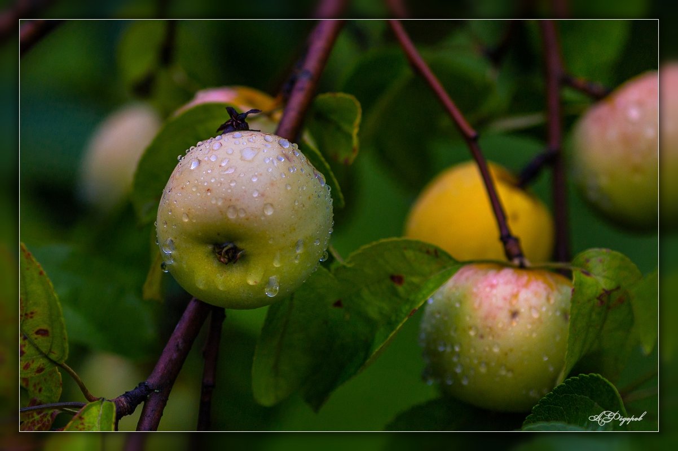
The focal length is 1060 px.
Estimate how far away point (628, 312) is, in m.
0.394
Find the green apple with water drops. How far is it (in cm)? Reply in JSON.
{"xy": [243, 219], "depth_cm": 33.0}
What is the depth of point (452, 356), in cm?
40.3
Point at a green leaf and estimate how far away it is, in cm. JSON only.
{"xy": [344, 320], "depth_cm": 39.1}
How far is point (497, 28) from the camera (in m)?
0.575
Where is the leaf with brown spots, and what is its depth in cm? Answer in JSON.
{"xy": [39, 320], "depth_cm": 38.2}
